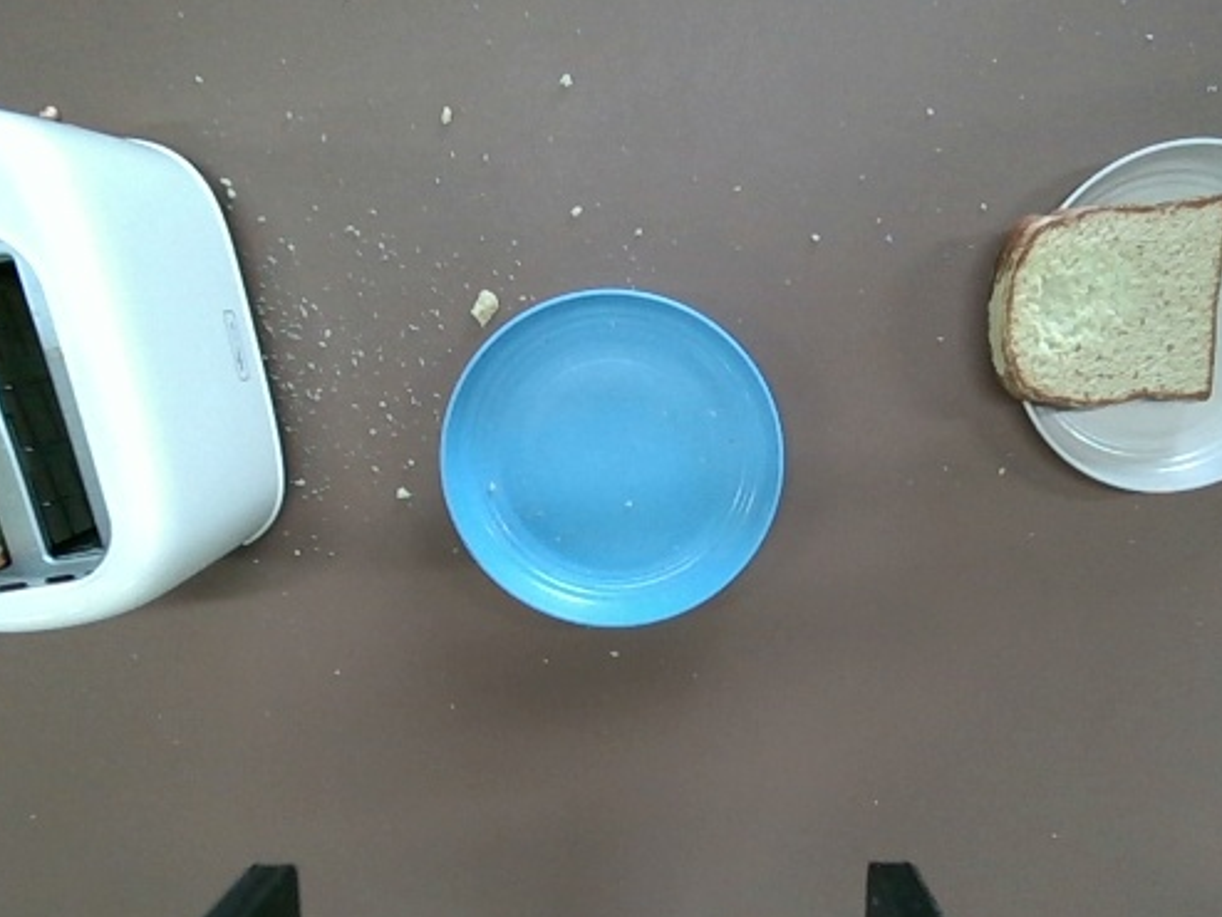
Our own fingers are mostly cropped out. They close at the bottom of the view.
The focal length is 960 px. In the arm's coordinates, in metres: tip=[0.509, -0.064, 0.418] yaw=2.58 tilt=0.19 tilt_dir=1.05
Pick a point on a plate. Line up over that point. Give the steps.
Plate: pixel (608, 429)
Going straight down, the gripper lands at: (622, 433)
Error right in the image ≈ -0.009 m
Error up in the image ≈ 0.003 m
Image right, in the arm's axes = (cos(yaw), sin(yaw)) = (cos(2.58), sin(2.58)) = (-0.846, 0.533)
Image up, in the arm's axes = (-sin(yaw), cos(yaw)) = (-0.533, -0.846)
Move = error right × image right + error up × image up = -0.009 × (-0.846, 0.533) + 0.003 × (-0.533, -0.846) = (0.006, -0.007) m
Goal = tip + move = (0.509, -0.064) + (0.006, -0.007) = (0.515, -0.071) m
Distance to move = √(0.006² + (-0.007)²) = 0.009 m
Lined up before moving (within 0.02 m)? 0.009 < 0.02, so yes
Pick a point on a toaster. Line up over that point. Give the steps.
Toaster: pixel (63, 251)
Going straight down, the gripper lands at: (622, 433)
Error right in the image ≈ -0.224 m
Error up in the image ≈ 0.111 m
Image right, in the arm's axes = (cos(yaw), sin(yaw)) = (cos(2.58), sin(2.58)) = (-0.846, 0.533)
Image up, in the arm's axes = (-sin(yaw), cos(yaw)) = (-0.533, -0.846)
Move = error right × image right + error up × image up = -0.224 × (-0.846, 0.533) + 0.111 × (-0.533, -0.846) = (0.130, -0.213) m
Goal = tip + move = (0.509, -0.064) + (0.130, -0.213) = (0.639, -0.277) m
Distance to move = √(0.130² + (-0.213)²) = 0.250 m
Lined up before moving (within 0.02 m)? 0.250 ≥ 0.02, so no
